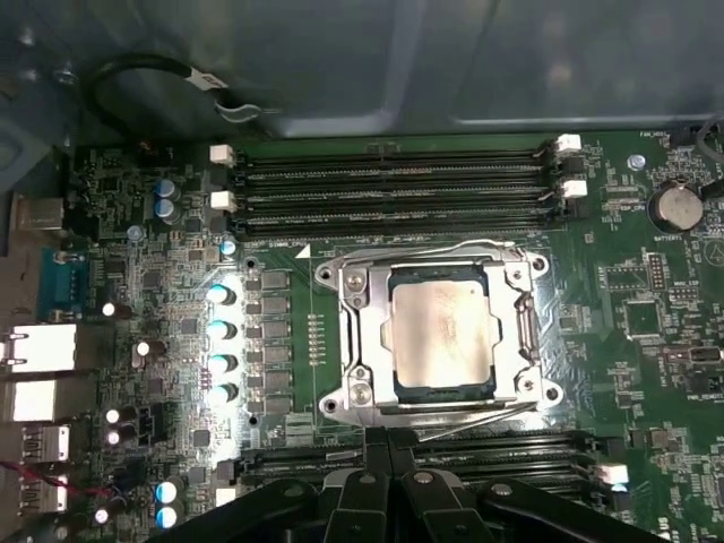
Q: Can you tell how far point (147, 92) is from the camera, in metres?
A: The depth is 0.165 metres.
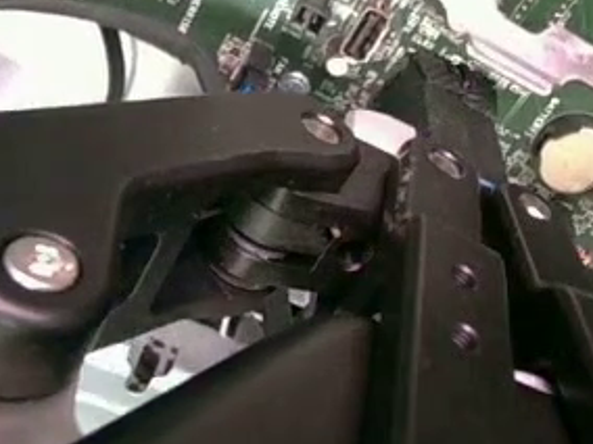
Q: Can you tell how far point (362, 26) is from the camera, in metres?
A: The depth is 0.183 metres.
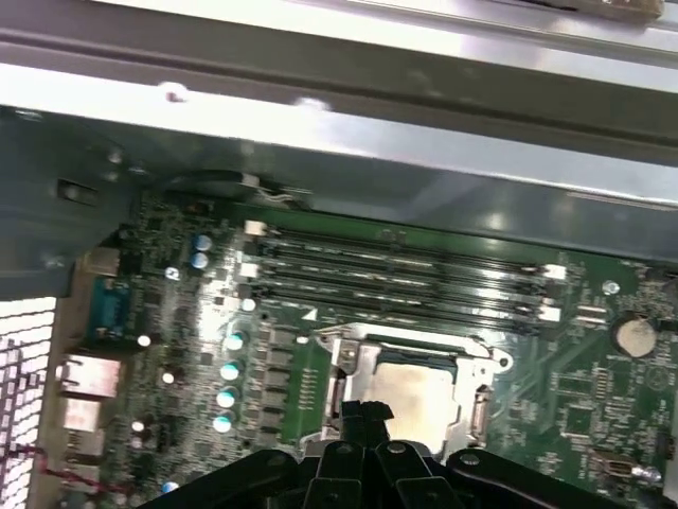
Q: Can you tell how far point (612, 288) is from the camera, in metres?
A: The depth is 0.220 metres.
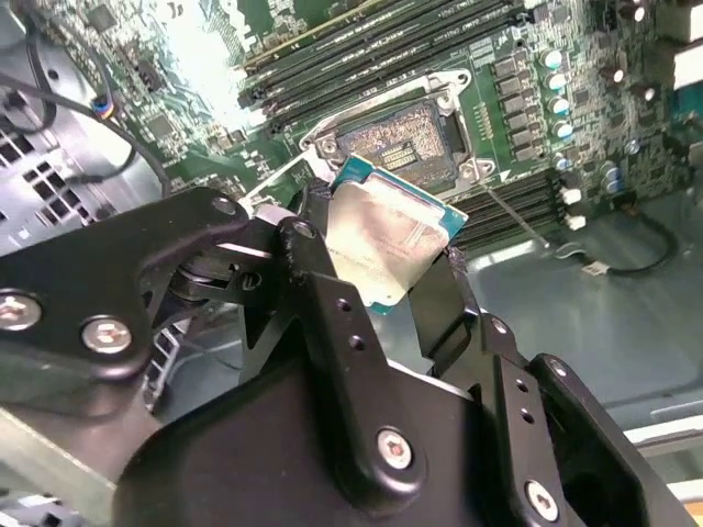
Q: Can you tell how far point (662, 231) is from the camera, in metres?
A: The depth is 0.251 metres.
